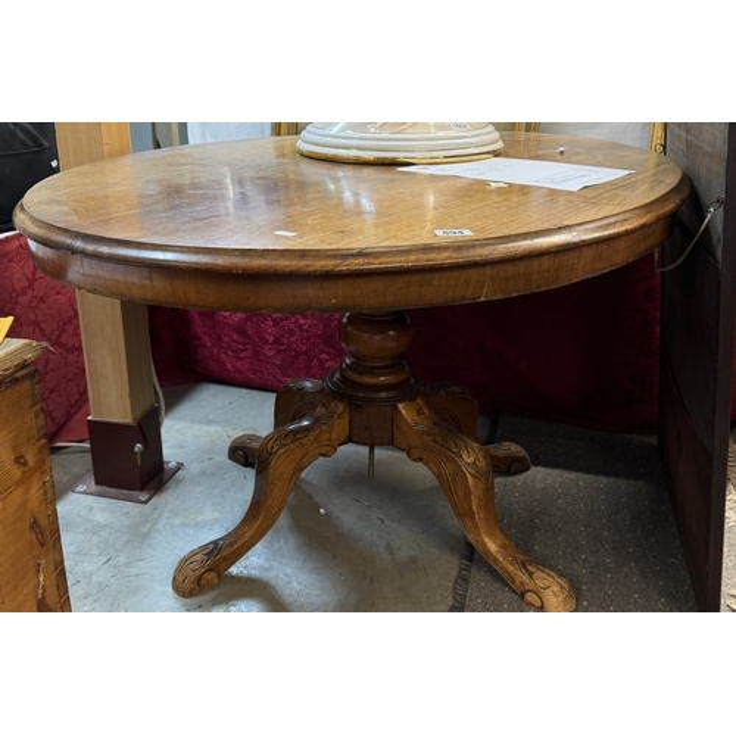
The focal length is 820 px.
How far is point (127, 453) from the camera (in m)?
1.68
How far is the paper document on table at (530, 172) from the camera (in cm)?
123.6
